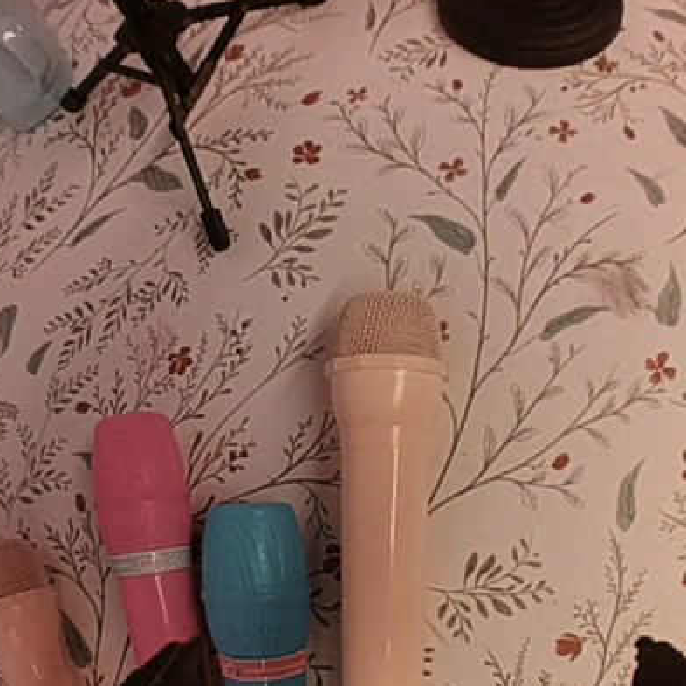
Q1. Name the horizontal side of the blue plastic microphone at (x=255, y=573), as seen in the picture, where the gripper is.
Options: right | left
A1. right

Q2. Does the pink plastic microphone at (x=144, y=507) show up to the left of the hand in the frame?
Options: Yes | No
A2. Yes

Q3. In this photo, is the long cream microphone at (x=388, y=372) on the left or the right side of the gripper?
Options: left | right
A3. left

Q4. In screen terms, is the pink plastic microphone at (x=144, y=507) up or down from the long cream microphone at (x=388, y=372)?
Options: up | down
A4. down

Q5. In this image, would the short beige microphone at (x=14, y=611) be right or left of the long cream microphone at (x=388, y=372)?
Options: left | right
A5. left

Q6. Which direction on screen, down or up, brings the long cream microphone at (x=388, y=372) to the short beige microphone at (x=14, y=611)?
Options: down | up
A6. down

